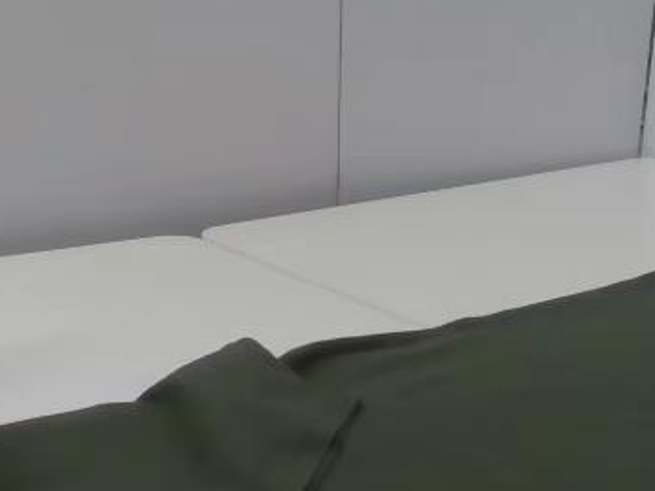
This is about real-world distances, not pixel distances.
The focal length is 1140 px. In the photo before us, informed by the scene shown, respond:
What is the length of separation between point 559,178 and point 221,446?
2.522 ft

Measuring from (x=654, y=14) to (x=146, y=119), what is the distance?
611mm

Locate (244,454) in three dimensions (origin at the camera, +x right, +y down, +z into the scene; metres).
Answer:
(-0.038, 0.096, 0.523)

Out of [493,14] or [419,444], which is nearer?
[419,444]

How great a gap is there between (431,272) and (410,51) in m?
0.342

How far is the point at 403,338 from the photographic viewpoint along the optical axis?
0.692m

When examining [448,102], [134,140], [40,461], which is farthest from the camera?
[448,102]

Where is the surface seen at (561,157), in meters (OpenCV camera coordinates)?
(0.257, -0.096, 1.279)

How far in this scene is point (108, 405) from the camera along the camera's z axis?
22.69 inches

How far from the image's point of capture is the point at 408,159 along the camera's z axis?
1.168 metres

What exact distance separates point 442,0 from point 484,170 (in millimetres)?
189

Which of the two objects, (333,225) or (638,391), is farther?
(333,225)

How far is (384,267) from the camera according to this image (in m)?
0.877

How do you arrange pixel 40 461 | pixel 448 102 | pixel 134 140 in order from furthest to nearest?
pixel 448 102 > pixel 134 140 > pixel 40 461

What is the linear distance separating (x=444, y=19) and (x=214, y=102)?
0.874 feet

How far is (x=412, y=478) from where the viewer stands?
0.506 m

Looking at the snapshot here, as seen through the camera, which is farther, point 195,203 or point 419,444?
point 195,203

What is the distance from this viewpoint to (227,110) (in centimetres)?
103.6

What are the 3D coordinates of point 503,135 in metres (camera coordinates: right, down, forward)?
(0.186, -0.117, 1.229)

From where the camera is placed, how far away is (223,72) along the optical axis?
102.5 cm

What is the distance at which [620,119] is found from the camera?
4.295 feet

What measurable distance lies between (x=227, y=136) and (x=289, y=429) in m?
0.530

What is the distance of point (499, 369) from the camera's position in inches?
25.59
